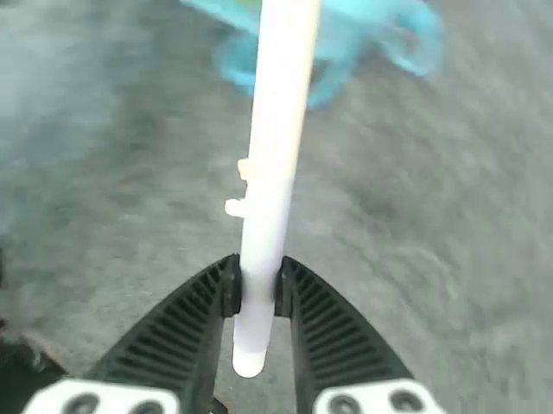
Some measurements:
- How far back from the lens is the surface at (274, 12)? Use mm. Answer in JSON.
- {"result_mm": 91}
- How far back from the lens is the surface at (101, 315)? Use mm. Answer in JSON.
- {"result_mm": 231}
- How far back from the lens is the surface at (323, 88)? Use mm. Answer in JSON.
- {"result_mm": 209}
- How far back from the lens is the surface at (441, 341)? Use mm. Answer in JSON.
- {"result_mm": 240}
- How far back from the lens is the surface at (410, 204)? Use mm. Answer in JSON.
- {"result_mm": 223}
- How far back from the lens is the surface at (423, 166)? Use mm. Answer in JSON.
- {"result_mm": 218}
